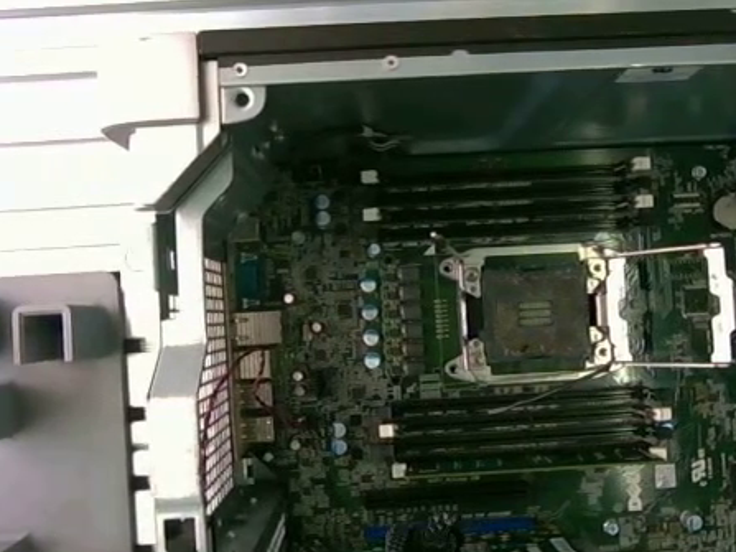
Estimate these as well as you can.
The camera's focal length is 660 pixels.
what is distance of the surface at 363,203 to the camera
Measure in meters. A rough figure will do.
0.35m

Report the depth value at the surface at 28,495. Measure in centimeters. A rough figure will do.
37cm

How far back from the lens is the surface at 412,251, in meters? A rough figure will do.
0.36m

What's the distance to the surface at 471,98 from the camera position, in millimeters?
254mm

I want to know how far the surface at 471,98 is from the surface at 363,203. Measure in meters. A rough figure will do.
0.11m

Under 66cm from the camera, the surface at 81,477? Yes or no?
yes

